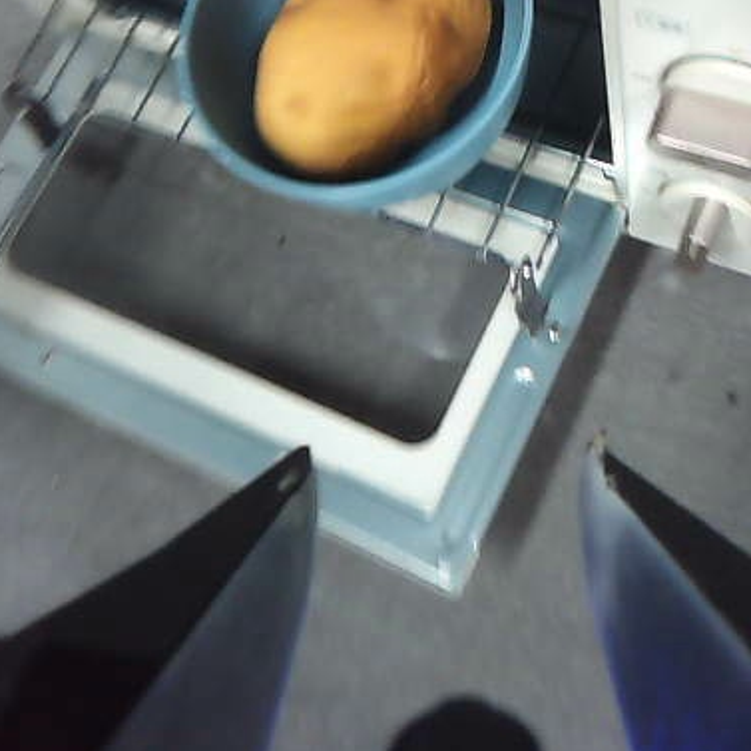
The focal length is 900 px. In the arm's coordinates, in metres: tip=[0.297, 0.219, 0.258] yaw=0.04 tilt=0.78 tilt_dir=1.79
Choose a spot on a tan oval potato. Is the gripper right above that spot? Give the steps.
Tan oval potato: at (371, 54)
Where the gripper would land: (552, 597)
Error right in the image ≈ -0.039 m
Error up in the image ≈ 0.146 m
Image right, in the arm's axes = (cos(yaw), sin(yaw)) = (cos(0.04), sin(0.04)) = (0.999, 0.040)
Image up, in the arm's axes = (-sin(yaw), cos(yaw)) = (-0.040, 0.999)
Move = error right * image right + error up * image up = -0.039 * (0.999, 0.040) + 0.146 * (-0.040, 0.999) = (-0.045, 0.144) m
Target = tip + move = (0.297, 0.219) + (-0.045, 0.144) = (0.252, 0.363) m
Distance to move = sqrt((-0.045)^2 + 0.144^2) = 0.151 m
Lined up (within 0.02 m)? 0.151 >= 0.02, so no
